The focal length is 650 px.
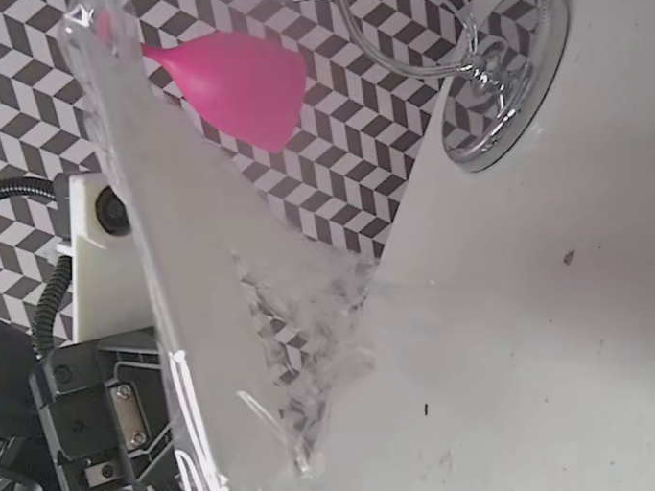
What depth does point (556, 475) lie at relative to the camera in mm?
361

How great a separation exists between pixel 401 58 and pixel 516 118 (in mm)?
247

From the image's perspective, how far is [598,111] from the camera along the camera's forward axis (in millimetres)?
459

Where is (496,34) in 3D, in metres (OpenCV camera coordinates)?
(0.140, -0.161, 0.615)

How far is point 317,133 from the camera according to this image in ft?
2.411

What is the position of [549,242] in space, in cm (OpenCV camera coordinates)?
(14.2, 0.3, 44.9)

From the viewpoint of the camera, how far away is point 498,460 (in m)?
0.404

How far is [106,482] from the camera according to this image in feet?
0.885

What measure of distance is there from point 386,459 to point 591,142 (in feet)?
0.843

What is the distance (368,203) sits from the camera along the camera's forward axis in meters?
0.766

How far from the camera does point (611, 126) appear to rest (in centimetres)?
44.2

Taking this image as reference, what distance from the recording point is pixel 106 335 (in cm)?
29.4

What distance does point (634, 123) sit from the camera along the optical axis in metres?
0.426

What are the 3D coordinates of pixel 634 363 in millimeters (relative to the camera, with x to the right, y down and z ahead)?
(157, 61, 350)
